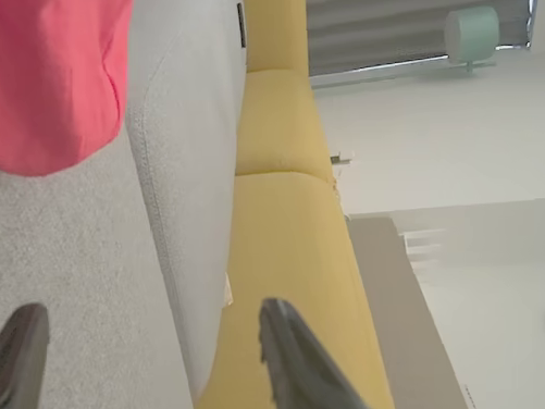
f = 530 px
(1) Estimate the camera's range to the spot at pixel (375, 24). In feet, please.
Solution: 12.8 feet
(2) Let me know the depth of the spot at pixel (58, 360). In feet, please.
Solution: 0.7 feet
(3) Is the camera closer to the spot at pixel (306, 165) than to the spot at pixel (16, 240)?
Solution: no
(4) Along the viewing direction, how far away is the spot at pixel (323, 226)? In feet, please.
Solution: 5.0 feet
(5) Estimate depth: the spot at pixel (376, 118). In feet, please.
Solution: 10.2 feet
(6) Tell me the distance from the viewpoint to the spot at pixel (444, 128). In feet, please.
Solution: 9.5 feet
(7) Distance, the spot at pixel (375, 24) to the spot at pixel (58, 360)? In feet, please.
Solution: 12.9 feet
